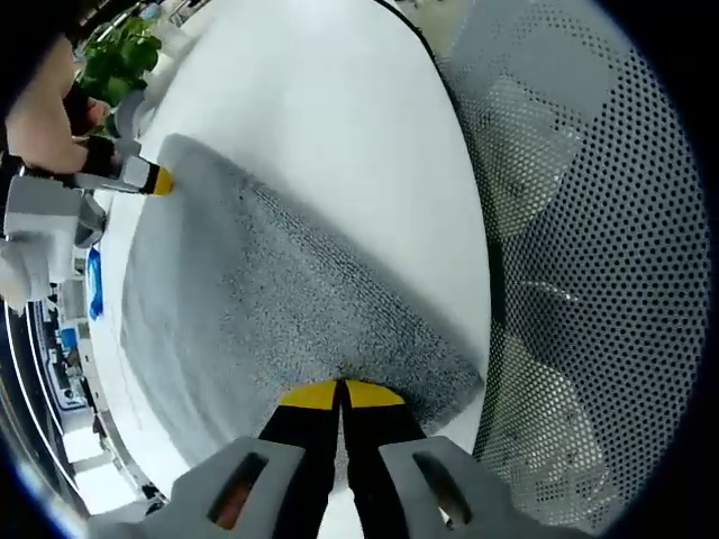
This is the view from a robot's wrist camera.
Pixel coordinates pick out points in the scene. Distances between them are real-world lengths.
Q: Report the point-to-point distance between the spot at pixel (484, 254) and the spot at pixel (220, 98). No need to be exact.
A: 276 millimeters
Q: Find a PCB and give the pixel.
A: no PCB in view
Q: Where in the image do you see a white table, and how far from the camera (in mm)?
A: (337, 124), 126 millimeters
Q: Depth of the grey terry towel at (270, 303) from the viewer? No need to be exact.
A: 131 millimeters
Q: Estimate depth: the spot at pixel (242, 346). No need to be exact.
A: 139 millimeters
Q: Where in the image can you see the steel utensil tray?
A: no steel utensil tray in view
